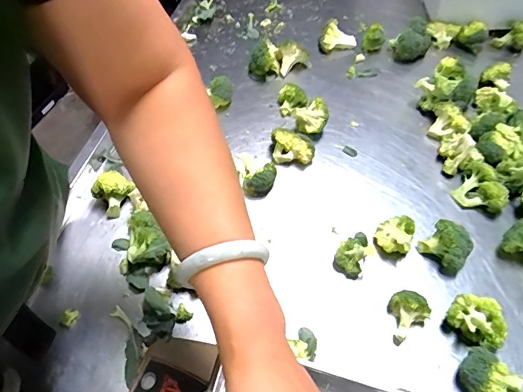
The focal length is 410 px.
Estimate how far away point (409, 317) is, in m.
0.473
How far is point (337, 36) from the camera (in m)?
0.788
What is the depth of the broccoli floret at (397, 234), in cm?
55.1
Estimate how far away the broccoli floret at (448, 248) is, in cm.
53.4
